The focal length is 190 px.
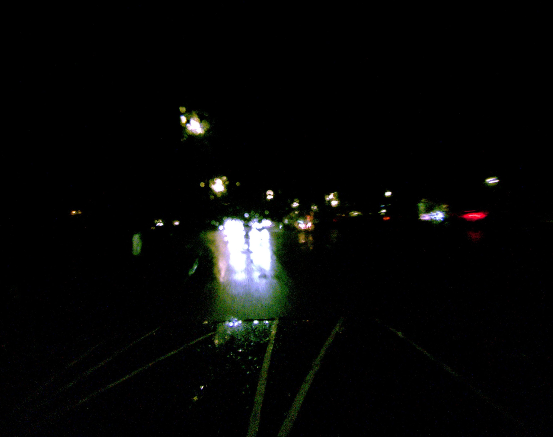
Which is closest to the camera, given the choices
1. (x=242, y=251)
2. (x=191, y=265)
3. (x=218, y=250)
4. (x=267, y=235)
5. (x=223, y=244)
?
(x=191, y=265)

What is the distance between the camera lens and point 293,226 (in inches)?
821

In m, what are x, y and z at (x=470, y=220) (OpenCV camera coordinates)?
(15.69, 0.01, 15.75)

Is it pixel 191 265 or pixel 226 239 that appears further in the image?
pixel 226 239

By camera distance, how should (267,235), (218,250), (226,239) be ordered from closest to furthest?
(218,250) < (226,239) < (267,235)

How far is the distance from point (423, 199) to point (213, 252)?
974 centimetres

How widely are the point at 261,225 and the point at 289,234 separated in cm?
1395

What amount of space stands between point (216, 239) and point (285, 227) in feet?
25.6

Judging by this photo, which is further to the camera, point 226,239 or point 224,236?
point 224,236

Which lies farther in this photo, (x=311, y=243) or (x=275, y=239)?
(x=275, y=239)

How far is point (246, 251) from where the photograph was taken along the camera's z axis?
10.5 metres

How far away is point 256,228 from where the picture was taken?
105ft

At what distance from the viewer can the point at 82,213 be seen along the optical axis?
5602 centimetres

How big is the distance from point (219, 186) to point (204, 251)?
122 ft

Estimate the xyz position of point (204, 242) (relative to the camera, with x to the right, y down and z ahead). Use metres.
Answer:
(-5.98, 1.83, 15.94)

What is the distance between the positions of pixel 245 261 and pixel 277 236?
9.91m

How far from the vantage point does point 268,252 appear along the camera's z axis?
9.70 m

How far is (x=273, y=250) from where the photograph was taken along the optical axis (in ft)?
33.5

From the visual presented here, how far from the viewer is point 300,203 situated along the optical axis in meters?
41.6

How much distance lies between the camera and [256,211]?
219 feet

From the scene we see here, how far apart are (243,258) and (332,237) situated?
25.3ft

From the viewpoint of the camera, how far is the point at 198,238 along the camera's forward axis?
20350 mm

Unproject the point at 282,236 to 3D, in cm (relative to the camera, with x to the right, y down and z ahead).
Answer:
(40, 142, 1737)
